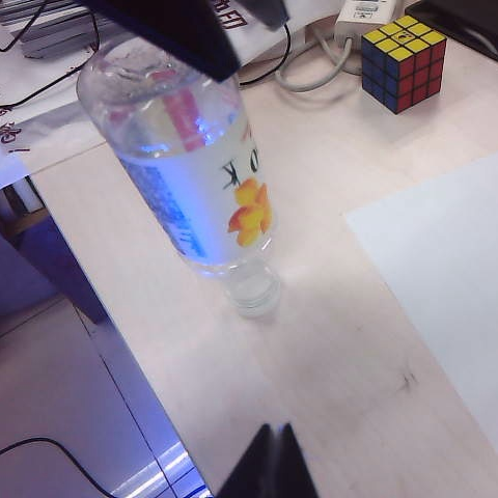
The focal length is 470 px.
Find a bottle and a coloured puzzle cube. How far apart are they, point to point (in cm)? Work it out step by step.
Bottle: at (173, 125), depth ≈ 18.3 cm
Coloured puzzle cube: at (402, 52), depth ≈ 43.2 cm
Offset in the image plane ≈ 18.5 cm
Depth offset = 43.2 − 18.3 = 24.9 cm
Straight-line distance = √(offset in the image plane² + depth offset²) = √(18.5² + 24.9²) = 31.0 cm
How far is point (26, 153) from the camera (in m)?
0.47
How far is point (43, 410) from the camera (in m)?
1.26
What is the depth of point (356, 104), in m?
0.49
